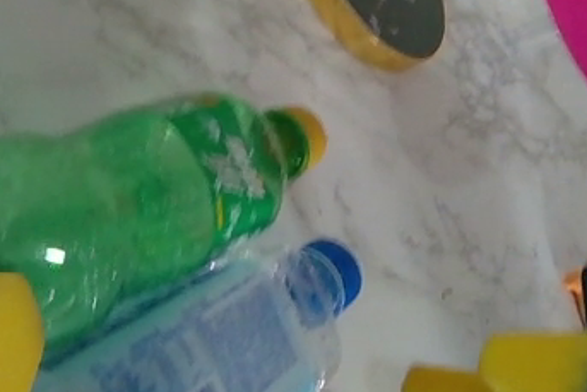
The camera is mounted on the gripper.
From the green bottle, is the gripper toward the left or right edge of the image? right
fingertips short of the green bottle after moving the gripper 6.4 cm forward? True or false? true
